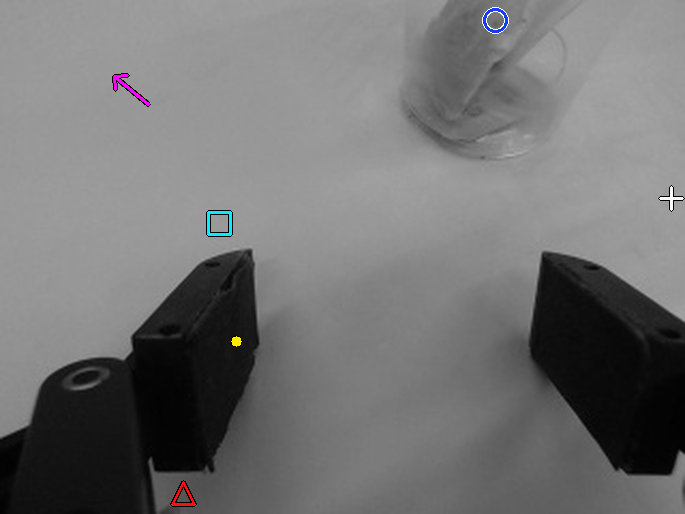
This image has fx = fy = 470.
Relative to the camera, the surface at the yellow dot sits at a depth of 81 millimetres.
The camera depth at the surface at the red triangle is 92 millimetres.
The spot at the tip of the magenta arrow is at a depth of 156 millimetres.
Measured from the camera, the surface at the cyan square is 125 millimetres away.
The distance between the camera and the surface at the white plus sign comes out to 128 millimetres.
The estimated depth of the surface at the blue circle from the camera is 109 millimetres.
